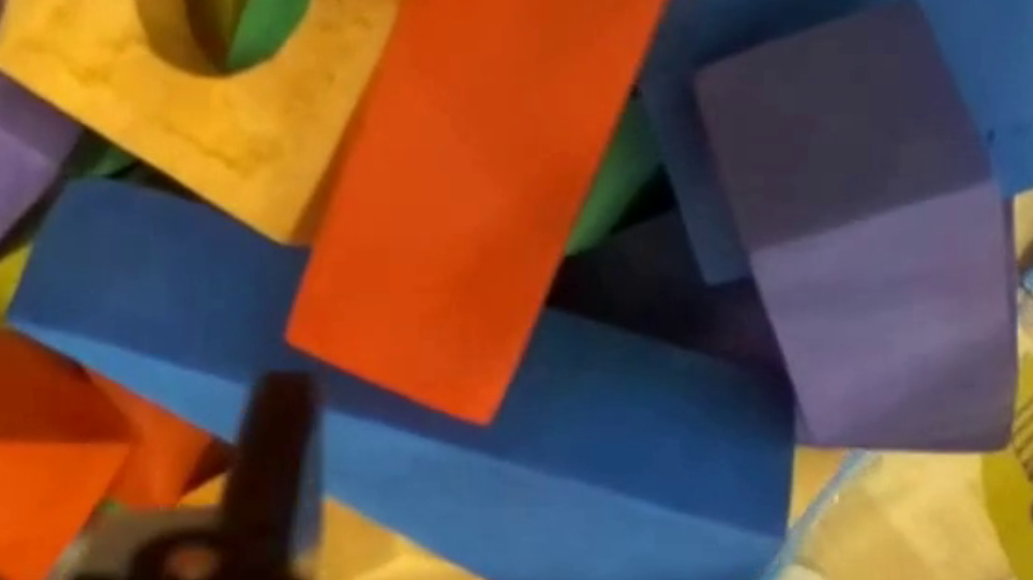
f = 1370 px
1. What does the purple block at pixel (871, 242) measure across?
3.8 centimeters
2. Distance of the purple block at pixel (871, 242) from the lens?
20.3 centimeters
